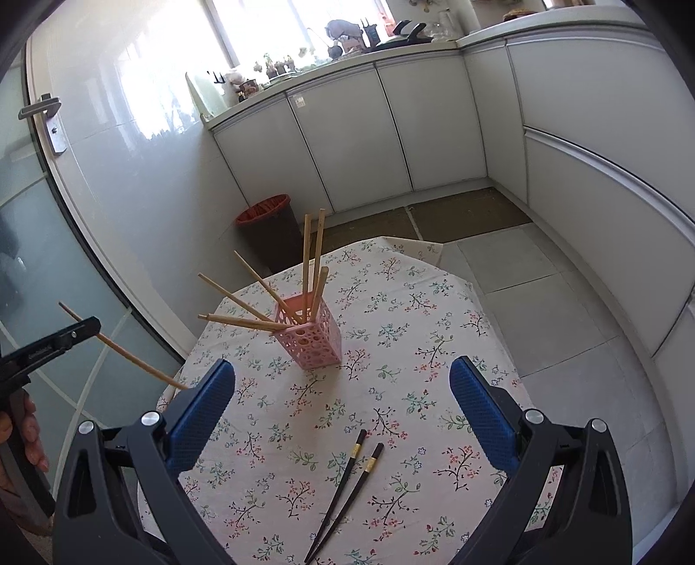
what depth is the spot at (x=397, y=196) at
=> 123.7 cm
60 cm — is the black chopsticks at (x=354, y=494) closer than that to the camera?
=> Yes
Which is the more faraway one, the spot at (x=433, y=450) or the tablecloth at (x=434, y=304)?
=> The tablecloth at (x=434, y=304)
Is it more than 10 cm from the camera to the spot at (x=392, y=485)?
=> Yes
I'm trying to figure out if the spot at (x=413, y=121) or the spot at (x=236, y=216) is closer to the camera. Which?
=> The spot at (x=413, y=121)
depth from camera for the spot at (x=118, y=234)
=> 51.9 cm
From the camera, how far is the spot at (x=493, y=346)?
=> 33.1 cm
